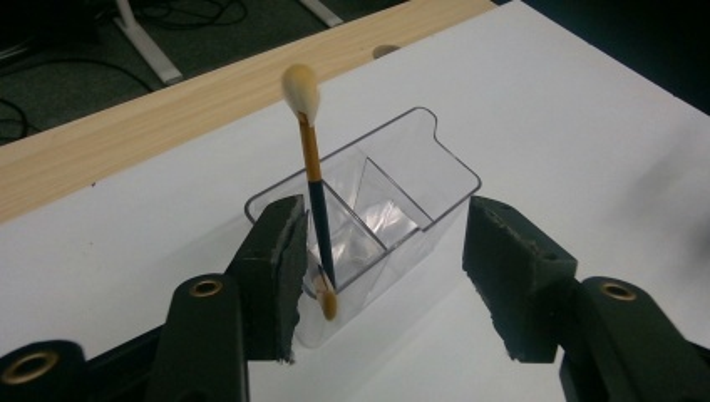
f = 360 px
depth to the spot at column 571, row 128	39.3 centimetres
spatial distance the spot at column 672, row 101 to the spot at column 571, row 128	17.2 centimetres
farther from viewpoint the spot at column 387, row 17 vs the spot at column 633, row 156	The spot at column 387, row 17
